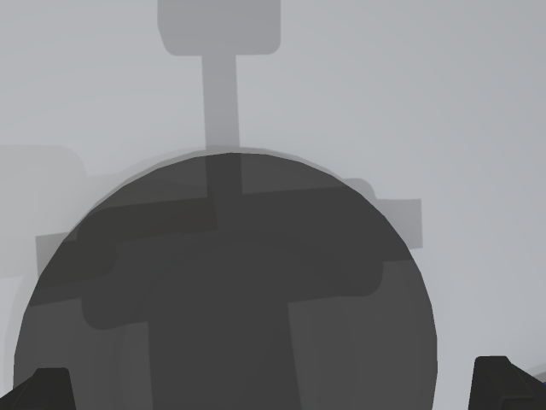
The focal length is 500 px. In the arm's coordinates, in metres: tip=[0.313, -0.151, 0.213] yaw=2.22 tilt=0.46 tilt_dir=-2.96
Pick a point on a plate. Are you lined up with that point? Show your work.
Plate: pixel (234, 296)
Where the gripper would land: (217, 319)
Gap right in the image: about 0.009 m
Gap up in the image: about 0.011 m
Image right, in the arm's axes = (cos(yaw), sin(yaw)) = (cos(2.22), sin(2.22)) = (-0.605, 0.797)
Image up, in the arm's axes = (-sin(yaw), cos(yaw)) = (-0.797, -0.605)
Move = gap right * image right + gap up * image up = 0.009 * (-0.605, 0.797) + 0.011 * (-0.797, -0.605) = (-0.014, 0.001) m
Goal = tip + move = (0.313, -0.151) + (-0.014, 0.001) = (0.299, -0.150) m
Distance to move = sqrt((-0.014)^2 + 0.001^2) = 0.014 m
Lined up (within 0.02 m)? 0.014 < 0.02, so yes
